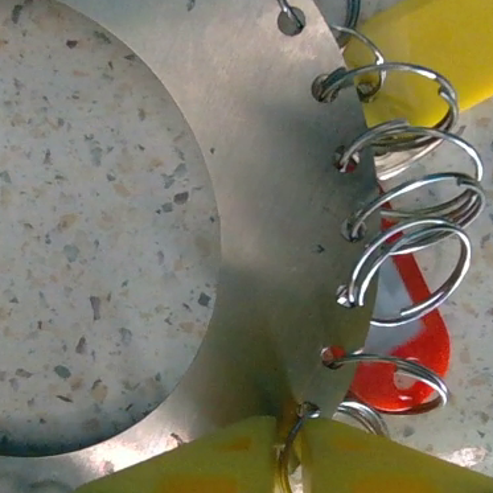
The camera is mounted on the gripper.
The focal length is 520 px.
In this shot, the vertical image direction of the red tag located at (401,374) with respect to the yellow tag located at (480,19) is down.
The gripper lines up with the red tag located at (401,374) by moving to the right.
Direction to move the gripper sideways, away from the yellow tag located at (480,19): left.
